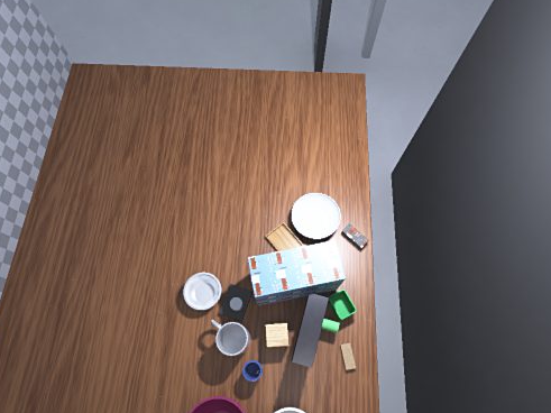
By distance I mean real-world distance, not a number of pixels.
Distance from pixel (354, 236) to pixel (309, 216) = 6 in
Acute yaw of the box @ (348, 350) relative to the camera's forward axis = 7°
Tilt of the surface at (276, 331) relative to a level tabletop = 0°
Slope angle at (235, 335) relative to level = 1°
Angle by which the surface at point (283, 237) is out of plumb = 89°
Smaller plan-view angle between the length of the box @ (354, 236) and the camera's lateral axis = 45°
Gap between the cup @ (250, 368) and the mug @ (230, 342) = 1 in
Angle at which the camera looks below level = 67°
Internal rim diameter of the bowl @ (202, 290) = 4 in
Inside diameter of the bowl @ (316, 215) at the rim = 5 in
